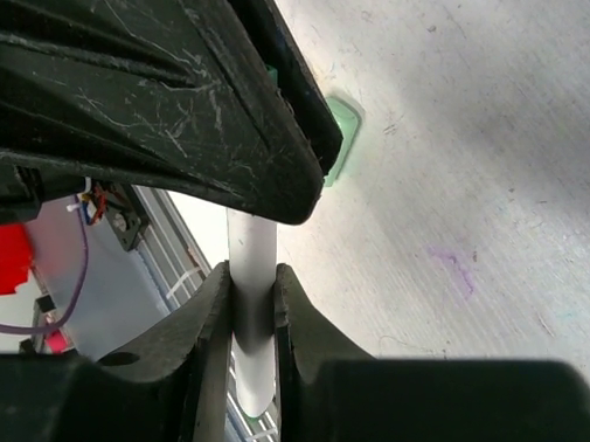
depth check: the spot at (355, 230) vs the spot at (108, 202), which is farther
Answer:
the spot at (108, 202)
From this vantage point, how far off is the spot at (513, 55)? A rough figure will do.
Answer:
approximately 163 mm
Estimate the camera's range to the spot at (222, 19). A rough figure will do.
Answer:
approximately 75 mm
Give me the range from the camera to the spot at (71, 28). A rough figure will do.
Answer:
approximately 78 mm
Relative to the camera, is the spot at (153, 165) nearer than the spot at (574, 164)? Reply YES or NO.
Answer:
YES
